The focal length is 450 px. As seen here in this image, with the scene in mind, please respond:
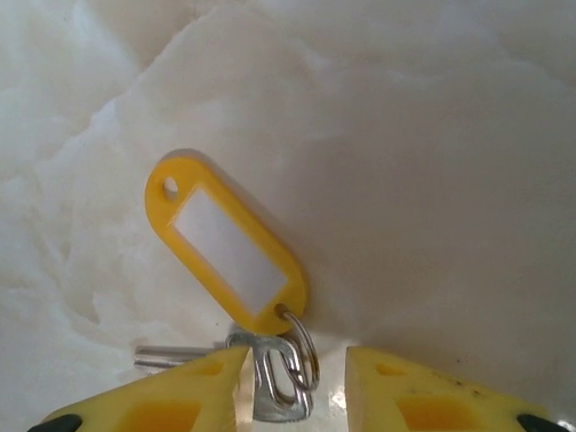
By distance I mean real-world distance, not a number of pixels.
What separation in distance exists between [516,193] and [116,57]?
94mm

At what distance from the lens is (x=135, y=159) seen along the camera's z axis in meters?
0.113

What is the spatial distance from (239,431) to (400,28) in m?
0.077

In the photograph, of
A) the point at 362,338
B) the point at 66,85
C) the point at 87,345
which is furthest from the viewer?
the point at 87,345

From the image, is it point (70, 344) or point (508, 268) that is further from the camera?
point (70, 344)

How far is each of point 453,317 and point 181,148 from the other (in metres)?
0.070

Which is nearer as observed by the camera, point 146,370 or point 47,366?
point 146,370

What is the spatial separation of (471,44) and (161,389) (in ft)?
0.254

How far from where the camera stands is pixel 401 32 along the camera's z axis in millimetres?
79

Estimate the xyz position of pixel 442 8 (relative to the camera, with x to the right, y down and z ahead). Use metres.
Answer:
(0.027, -0.036, 0.076)

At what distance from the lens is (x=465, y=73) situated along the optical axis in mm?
76

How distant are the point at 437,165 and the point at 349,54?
2.7cm

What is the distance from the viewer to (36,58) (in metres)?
0.120

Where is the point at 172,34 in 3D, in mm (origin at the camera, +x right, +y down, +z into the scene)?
(-26, -41, 100)

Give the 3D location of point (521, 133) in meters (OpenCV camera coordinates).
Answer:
(0.040, -0.014, 0.075)

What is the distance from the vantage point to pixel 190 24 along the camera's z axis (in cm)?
9.8

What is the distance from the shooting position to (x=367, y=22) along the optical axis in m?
0.081

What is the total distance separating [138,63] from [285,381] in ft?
0.274

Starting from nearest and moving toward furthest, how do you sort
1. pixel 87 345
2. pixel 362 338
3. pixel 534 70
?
pixel 534 70, pixel 362 338, pixel 87 345

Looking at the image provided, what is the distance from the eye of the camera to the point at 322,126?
9.0cm

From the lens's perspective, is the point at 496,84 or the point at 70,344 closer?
the point at 496,84

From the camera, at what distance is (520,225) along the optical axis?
79 millimetres

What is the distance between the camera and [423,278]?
88 mm
